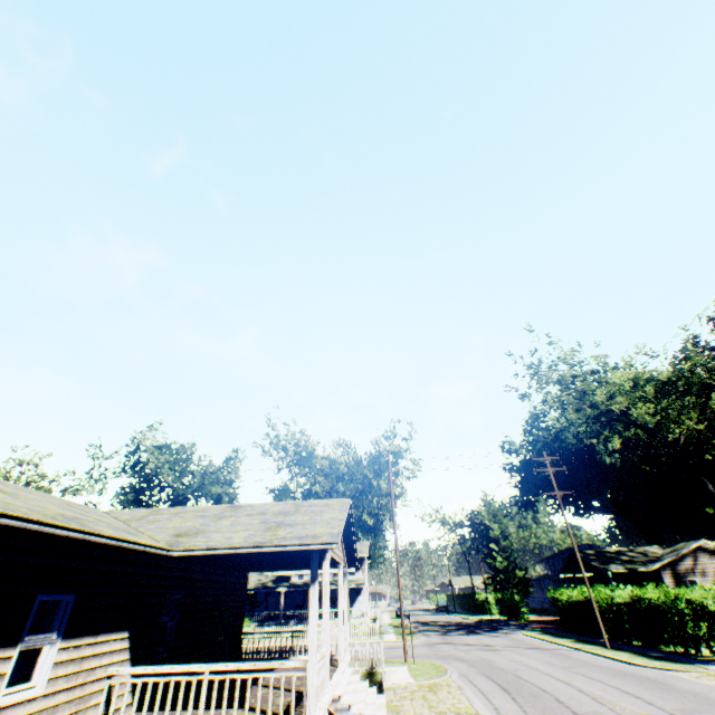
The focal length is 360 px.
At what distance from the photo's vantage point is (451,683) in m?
15.3

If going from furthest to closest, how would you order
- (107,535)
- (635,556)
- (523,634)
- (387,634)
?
(635,556), (387,634), (523,634), (107,535)

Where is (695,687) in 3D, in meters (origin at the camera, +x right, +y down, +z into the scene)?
(12.39, 12.11, 13.11)

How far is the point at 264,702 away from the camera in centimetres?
966

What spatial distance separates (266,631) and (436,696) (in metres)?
8.05

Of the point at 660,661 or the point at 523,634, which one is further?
the point at 523,634

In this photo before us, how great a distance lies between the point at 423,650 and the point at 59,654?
79.4 feet

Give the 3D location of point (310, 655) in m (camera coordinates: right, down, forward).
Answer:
(-1.12, 7.05, 8.46)

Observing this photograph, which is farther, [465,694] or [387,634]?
[387,634]

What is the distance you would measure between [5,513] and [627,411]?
4599 cm

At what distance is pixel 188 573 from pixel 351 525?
667 cm

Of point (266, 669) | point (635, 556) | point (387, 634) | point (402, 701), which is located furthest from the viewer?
point (635, 556)

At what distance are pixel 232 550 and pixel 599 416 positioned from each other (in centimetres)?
3589

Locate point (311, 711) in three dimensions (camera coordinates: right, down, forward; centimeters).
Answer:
(-103, 785, 793)

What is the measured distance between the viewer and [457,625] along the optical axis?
135 ft

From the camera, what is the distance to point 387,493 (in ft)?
134

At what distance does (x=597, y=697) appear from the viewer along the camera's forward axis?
1252 cm

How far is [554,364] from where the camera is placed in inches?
1479

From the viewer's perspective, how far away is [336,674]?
12266 millimetres

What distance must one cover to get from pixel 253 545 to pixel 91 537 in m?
3.73

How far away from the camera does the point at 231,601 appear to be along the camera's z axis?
1591cm

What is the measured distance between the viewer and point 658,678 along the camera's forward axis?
1455 centimetres

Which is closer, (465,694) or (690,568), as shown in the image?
(465,694)
